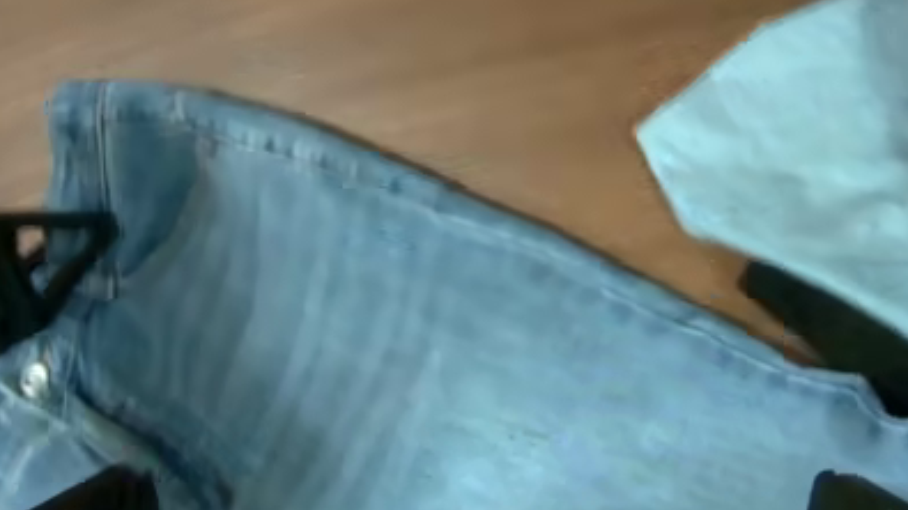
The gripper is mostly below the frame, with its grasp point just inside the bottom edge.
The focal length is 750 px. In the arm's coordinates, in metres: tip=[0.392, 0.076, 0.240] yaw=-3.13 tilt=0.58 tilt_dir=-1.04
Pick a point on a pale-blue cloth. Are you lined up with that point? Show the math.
Pale-blue cloth: pixel (794, 150)
Spot straight below the gripper: (659, 349)
Offset right in the image ≈ 0.058 m
Offset up in the image ≈ 0.085 m
Image right, in the arm's axes = (cos(yaw), sin(yaw)) = (cos(-3.13), sin(-3.13)) = (-1.000, -0.012)
Image up, in the arm's axes = (-sin(yaw), cos(yaw)) = (0.012, -1.000)
Move = offset right * image right + offset up * image up = 0.058 * (-1.000, -0.012) + 0.085 * (0.012, -1.000) = (-0.057, -0.086) m
New position = tip + move = (0.392, 0.076) + (-0.057, -0.086) = (0.335, -0.010) m
Length of the move = sqrt((-0.057)^2 + (-0.086)^2) = 0.103 m
Lined up (within 0.02 m)? 0.103 >= 0.02, so no
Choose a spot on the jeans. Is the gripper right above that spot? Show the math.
Jeans: pixel (476, 451)
Spot straight below the gripper: (659, 349)
Offset right in the image ≈ -0.087 m
Offset up in the image ≈ -0.051 m
Image right, in the arm's axes = (cos(yaw), sin(yaw)) = (cos(-3.13), sin(-3.13)) = (-1.000, -0.012)
Image up, in the arm's axes = (-sin(yaw), cos(yaw)) = (0.012, -1.000)
Move = offset right * image right + offset up * image up = -0.087 * (-1.000, -0.012) + (-0.051) * (0.012, -1.000) = (0.086, 0.052) m
New position = tip + move = (0.392, 0.076) + (0.086, 0.052) = (0.478, 0.128) m
Length of the move = sqrt(0.086^2 + 0.052^2) = 0.100 m
Lined up (within 0.02 m)? 0.100 >= 0.02, so no
